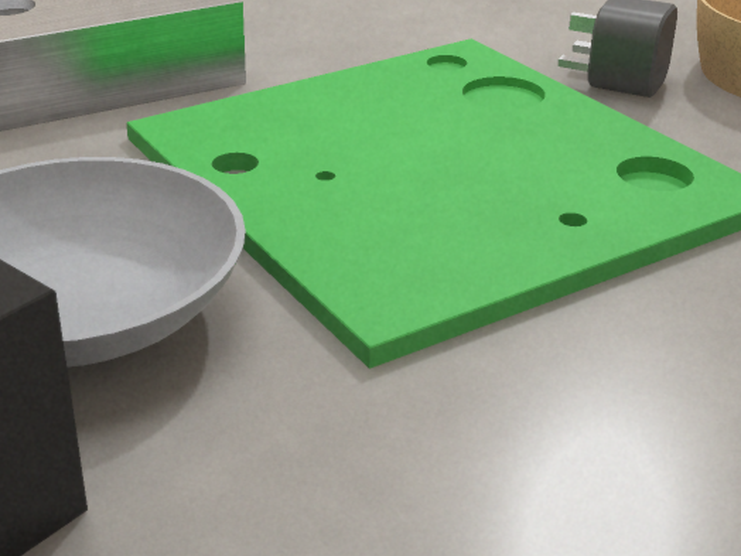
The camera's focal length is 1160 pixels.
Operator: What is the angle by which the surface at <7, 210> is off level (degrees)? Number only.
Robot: 52
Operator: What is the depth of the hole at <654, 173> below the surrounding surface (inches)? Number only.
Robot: 0.3
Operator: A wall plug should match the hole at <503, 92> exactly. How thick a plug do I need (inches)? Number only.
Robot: 1.5
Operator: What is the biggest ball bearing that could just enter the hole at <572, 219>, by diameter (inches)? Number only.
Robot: 0.4
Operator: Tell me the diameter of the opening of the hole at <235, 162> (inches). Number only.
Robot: 0.8
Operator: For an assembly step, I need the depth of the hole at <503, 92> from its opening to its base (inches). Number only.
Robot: 0.2
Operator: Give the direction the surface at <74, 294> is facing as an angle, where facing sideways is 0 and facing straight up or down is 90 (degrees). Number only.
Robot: 90
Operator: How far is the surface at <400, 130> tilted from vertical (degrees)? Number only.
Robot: 90
